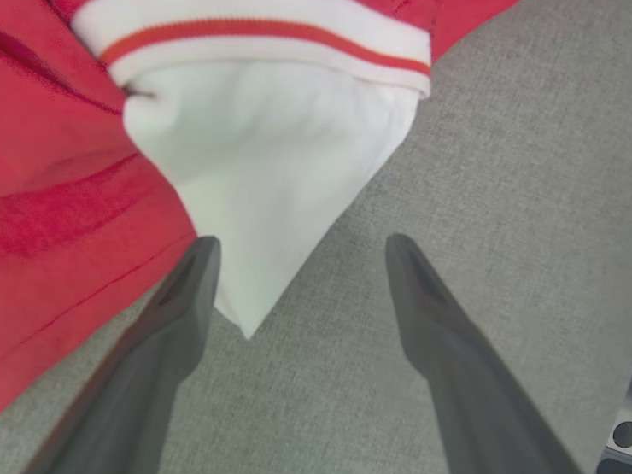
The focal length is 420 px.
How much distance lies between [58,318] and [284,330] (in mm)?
75

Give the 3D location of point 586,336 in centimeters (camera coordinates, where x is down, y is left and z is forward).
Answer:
(4.1, -11.2, 17.2)

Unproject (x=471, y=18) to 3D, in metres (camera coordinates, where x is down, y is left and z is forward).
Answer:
(-0.077, -0.054, 0.141)

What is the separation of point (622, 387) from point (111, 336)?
0.206 metres

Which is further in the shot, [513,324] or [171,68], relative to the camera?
[513,324]

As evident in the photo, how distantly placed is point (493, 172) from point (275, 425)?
0.122m

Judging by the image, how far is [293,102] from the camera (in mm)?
102

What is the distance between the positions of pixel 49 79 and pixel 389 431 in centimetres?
15.3

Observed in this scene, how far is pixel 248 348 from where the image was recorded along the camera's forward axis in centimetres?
14.6

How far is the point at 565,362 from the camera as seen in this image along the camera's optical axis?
17.0 centimetres

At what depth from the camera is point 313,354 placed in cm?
15.0

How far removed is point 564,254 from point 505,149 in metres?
0.049

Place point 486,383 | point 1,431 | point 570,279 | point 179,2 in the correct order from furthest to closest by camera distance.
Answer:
1. point 570,279
2. point 1,431
3. point 179,2
4. point 486,383

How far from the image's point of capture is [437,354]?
7.4cm

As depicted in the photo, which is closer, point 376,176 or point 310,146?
point 310,146

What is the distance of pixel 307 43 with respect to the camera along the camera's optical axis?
9.9cm

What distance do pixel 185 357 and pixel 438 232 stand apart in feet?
0.341

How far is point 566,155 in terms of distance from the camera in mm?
163

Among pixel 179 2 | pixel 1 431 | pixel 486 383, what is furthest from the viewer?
pixel 1 431

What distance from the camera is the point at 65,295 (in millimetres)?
137

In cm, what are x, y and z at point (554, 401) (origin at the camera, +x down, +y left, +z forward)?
(6.7, -9.7, 17.0)

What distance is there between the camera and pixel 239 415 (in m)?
0.147

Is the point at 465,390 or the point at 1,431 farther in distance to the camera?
the point at 1,431
